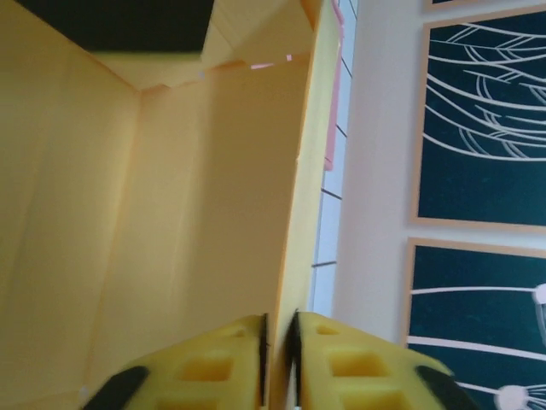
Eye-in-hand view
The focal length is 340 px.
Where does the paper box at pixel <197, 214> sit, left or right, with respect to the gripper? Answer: left
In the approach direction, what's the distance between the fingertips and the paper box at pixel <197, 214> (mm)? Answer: 71 millimeters
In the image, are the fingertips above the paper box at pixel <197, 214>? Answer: no
